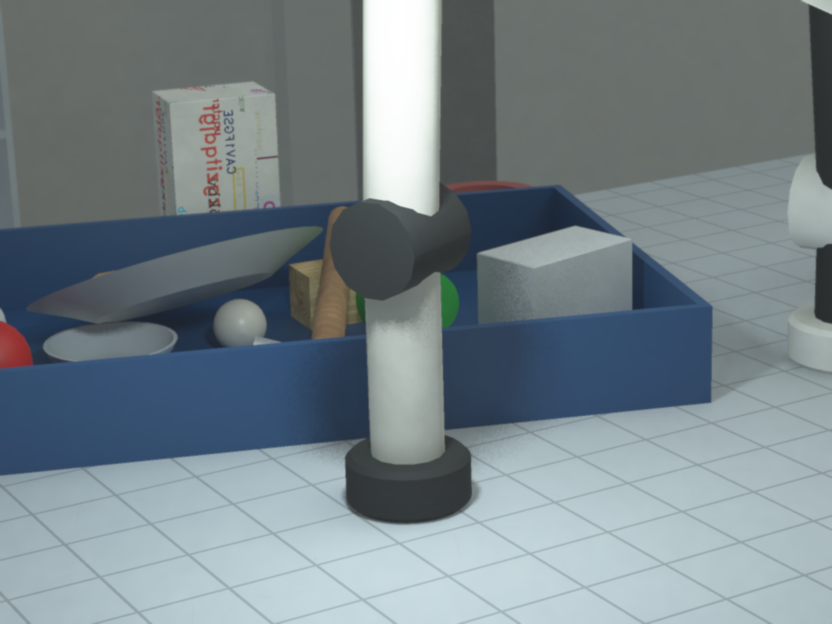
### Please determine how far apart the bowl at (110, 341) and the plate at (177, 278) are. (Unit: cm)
13cm

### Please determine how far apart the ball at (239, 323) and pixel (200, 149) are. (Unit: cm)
23cm

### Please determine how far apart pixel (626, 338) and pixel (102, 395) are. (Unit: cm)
38cm

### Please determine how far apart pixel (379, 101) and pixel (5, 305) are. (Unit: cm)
64cm

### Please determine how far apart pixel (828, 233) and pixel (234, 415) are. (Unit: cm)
47cm

